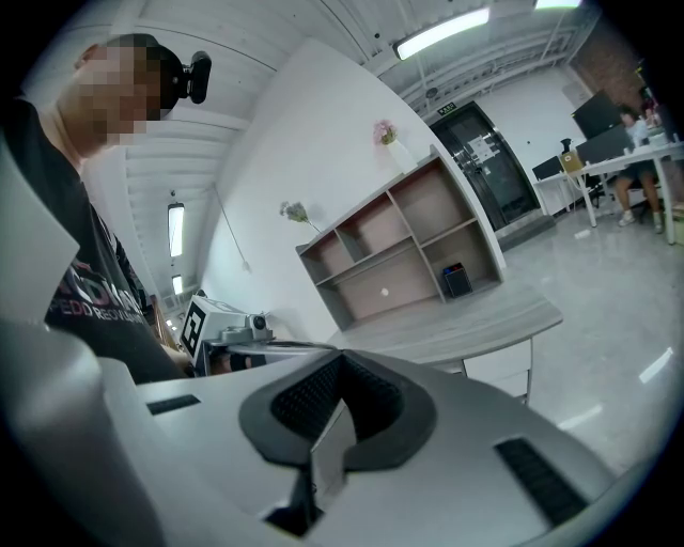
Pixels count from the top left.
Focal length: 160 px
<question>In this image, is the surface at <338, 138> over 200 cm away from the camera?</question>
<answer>No.</answer>
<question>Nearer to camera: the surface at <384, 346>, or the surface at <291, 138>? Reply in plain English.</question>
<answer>the surface at <384, 346></answer>
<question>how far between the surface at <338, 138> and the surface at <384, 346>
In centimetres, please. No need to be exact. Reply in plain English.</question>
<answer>It comes to 106 cm.</answer>
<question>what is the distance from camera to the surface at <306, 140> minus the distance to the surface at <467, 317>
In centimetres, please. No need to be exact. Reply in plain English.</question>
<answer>The surface at <306, 140> sits 42 cm further back.</answer>
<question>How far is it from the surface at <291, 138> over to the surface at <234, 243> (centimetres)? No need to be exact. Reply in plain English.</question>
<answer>I'd say 133 cm.</answer>
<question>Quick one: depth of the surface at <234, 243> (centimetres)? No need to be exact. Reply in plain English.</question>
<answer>The camera is 169 cm from the surface at <234, 243>.</answer>
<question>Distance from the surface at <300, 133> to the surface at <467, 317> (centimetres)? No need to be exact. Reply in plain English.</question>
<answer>Around 132 cm, point to point.</answer>
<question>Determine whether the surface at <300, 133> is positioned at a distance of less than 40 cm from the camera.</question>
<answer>No.</answer>
